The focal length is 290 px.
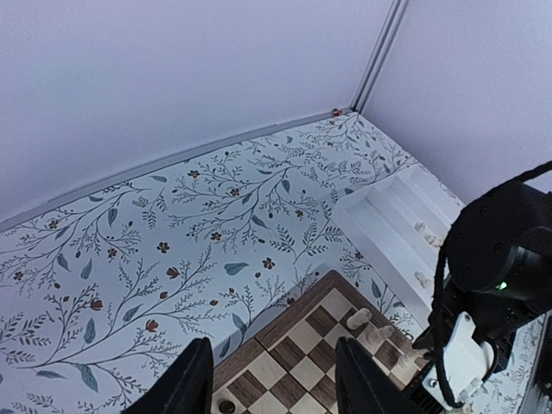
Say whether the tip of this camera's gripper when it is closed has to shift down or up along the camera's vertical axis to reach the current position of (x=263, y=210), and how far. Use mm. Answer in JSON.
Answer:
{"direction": "up", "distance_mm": 39}

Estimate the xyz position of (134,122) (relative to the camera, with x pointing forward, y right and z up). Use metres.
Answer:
(0.406, -0.213, 0.124)

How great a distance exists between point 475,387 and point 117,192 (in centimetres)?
49.0

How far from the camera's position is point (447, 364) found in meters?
0.17

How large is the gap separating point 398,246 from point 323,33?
43.3 centimetres

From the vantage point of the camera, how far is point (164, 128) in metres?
0.46

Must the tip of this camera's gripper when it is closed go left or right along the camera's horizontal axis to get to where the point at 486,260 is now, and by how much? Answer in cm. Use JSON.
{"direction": "right", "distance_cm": 11.9}

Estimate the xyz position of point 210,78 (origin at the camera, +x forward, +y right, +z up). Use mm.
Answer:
(445, -103, 202)

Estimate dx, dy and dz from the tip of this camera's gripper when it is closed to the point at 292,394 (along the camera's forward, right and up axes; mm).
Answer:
(165, 19, -145)

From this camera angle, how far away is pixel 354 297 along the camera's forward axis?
1.160 feet

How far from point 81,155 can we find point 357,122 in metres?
0.62

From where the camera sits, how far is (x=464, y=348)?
0.580 ft

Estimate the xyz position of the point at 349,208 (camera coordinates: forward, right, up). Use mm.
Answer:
(491, 130, -9)

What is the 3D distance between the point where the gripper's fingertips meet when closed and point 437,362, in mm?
134

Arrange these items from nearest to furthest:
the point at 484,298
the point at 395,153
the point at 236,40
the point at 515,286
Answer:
the point at 515,286
the point at 484,298
the point at 236,40
the point at 395,153

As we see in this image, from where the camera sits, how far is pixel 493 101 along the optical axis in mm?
505

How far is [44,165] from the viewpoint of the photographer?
1.109ft

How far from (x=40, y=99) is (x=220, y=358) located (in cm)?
38.5

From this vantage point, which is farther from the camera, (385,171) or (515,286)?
(385,171)

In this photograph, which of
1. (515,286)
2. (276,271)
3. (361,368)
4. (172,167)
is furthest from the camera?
(172,167)

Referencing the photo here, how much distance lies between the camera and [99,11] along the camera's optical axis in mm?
256

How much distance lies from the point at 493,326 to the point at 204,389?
8.89 inches

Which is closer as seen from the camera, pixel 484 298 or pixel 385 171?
pixel 484 298

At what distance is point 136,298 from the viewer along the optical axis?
313 millimetres

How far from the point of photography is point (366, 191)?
0.50 m

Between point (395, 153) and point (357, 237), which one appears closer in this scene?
point (357, 237)

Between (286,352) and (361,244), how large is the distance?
0.21m
